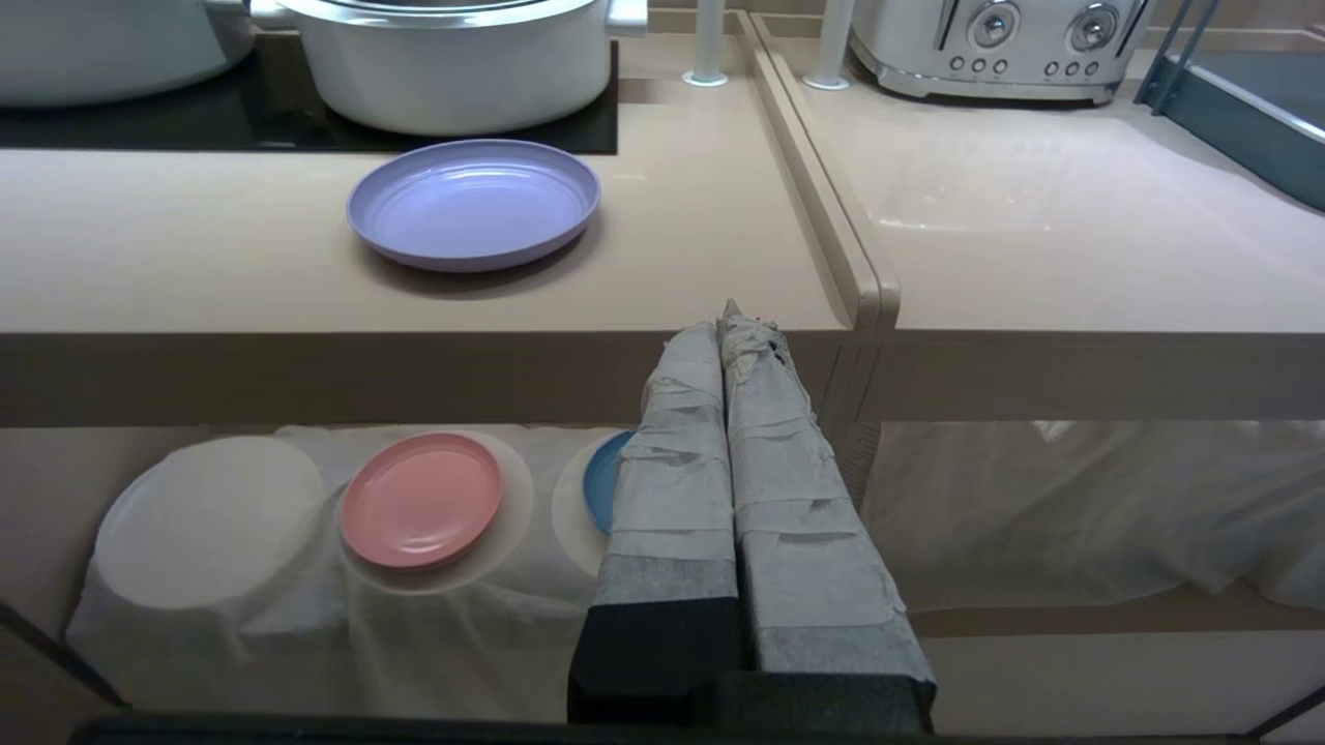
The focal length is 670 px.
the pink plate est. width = 0.196 metres
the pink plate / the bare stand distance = 0.258 metres
